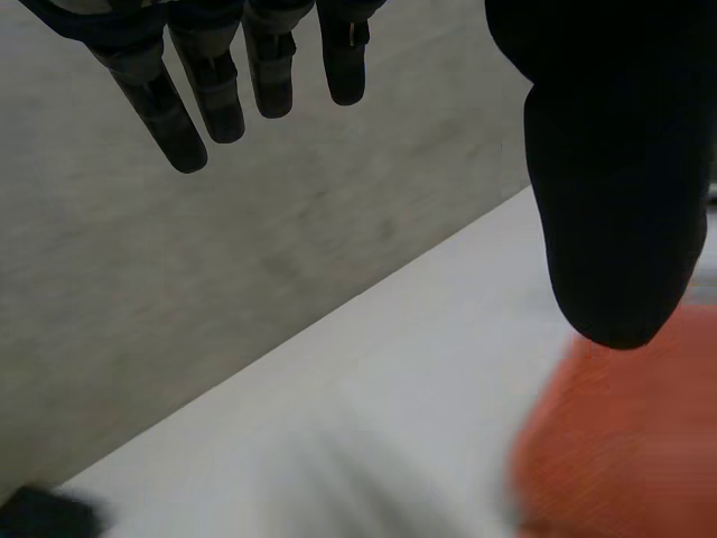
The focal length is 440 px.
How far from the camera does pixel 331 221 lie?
663 millimetres

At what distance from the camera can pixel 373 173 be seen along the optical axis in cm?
68.5

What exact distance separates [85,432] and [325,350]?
0.32m

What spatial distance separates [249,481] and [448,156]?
578mm

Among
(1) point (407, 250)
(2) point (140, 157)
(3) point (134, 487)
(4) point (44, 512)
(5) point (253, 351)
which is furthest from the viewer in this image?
(1) point (407, 250)

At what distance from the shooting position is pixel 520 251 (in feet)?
1.90

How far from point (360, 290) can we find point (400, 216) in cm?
13.7

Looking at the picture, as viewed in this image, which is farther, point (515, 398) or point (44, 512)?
point (44, 512)

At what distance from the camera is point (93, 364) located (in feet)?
1.78

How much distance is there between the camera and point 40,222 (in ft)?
1.65

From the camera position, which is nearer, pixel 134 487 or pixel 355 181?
pixel 134 487

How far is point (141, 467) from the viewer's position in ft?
1.60

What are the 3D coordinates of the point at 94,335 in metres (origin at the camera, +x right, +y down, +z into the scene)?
(-0.328, 0.078, 0.540)

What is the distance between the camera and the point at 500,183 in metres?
0.80

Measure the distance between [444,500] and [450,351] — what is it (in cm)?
17.2

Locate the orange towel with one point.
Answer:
(627, 448)

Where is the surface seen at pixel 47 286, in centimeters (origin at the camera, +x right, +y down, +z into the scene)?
(-36.7, 1.6, 51.2)

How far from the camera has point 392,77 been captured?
680mm
